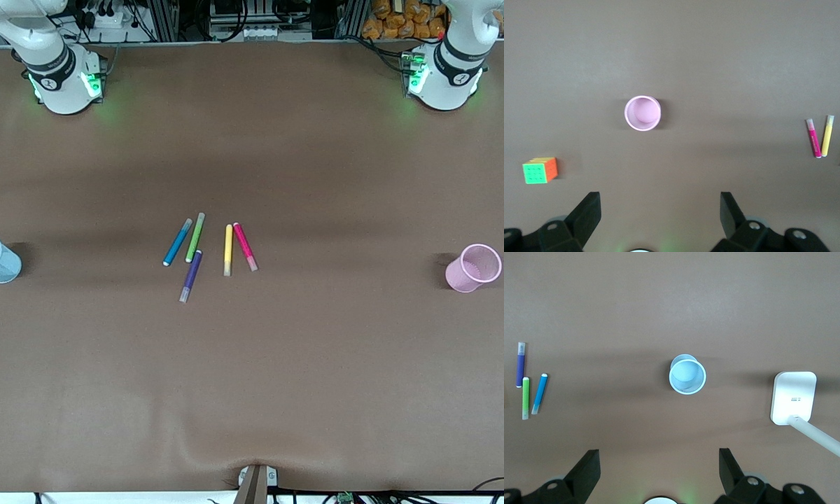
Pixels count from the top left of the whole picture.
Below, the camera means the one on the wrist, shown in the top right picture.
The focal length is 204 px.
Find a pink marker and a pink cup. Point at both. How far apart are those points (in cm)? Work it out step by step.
Pink marker: pixel (813, 137), depth ≈ 62.6 cm
Pink cup: pixel (643, 113), depth ≈ 60.5 cm
Difference in the image plane ≈ 52.9 cm
Depth difference = 62.6 − 60.5 = 2.1 cm
Distance = √(difference in the image plane² + depth difference²) = √(52.9² + 2.1²) = 52.9 cm
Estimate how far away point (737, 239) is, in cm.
9.2
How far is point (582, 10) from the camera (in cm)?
55.4
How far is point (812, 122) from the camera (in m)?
0.62
